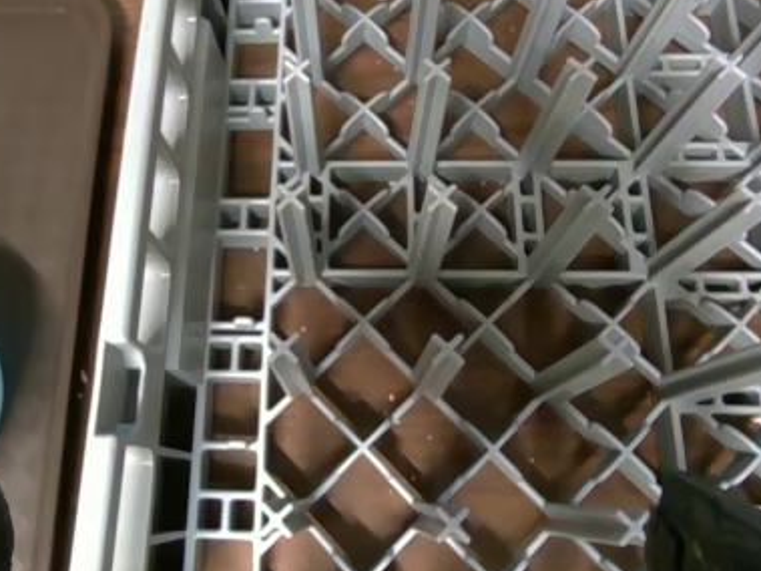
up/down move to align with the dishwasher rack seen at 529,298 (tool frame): Down by 5.5 centimetres.
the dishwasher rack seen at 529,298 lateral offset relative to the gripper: Right by 9.5 centimetres.
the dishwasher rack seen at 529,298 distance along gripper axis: 20.1 centimetres.
